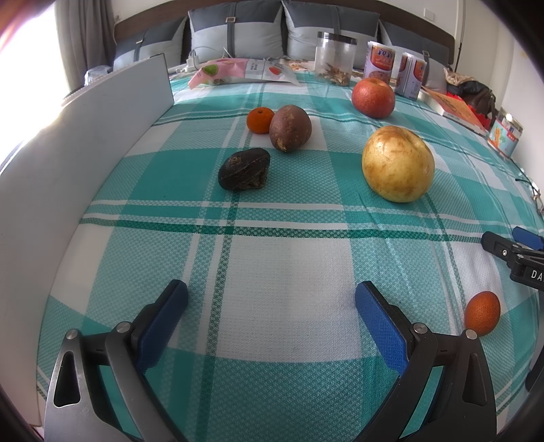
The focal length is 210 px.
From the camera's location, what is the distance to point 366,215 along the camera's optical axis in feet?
0.468

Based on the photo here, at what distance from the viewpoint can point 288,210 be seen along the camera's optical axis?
0.146 metres

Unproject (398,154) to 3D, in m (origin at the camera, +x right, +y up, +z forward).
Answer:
(0.088, 0.048, 0.118)

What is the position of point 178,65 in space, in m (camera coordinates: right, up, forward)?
(-0.546, 0.957, 0.895)

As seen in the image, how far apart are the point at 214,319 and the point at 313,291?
5.6cm

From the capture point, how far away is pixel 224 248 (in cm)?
12.9

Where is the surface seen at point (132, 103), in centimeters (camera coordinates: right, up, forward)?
(-17.4, 15.5, 19.1)

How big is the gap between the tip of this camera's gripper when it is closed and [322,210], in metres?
0.061

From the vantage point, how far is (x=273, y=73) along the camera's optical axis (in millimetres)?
318

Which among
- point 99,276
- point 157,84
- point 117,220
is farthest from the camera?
point 157,84

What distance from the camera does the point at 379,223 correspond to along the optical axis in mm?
138

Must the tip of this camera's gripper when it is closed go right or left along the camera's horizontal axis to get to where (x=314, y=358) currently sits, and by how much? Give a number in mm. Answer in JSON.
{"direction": "right", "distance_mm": 23}

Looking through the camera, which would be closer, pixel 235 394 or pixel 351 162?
pixel 235 394

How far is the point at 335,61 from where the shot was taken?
0.325 m

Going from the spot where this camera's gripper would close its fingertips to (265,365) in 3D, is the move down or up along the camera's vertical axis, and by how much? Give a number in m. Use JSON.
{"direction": "down", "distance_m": 0.035}

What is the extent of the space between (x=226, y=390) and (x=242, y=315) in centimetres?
4.3

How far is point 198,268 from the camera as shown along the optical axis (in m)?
0.120

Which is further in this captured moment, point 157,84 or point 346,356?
point 157,84

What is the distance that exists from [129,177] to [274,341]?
0.197 metres

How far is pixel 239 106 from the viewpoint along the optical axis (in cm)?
26.2

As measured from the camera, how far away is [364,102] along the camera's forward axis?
0.237 metres

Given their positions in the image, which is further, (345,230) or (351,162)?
(351,162)

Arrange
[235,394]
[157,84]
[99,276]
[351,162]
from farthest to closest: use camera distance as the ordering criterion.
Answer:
[157,84] → [351,162] → [99,276] → [235,394]

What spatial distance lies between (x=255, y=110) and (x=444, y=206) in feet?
0.706

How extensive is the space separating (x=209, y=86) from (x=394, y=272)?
0.435 meters

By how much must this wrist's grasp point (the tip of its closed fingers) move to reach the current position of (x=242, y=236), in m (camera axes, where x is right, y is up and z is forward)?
(-0.017, 0.028, 0.004)

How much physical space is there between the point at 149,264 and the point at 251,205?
0.083m
